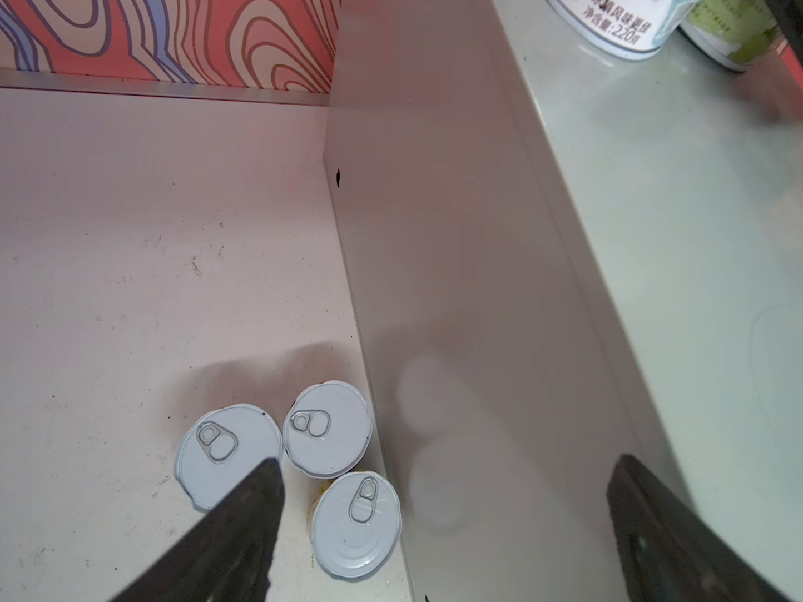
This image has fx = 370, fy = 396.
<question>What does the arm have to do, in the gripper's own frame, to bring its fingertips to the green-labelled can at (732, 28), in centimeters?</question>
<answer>right: 13.8cm; up: 10.4cm; forward: 14.1cm</answer>
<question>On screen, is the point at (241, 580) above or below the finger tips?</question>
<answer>below</answer>
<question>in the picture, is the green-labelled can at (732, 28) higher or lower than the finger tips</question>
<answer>higher</answer>
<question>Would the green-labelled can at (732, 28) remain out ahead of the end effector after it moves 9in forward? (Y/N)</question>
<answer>N</answer>
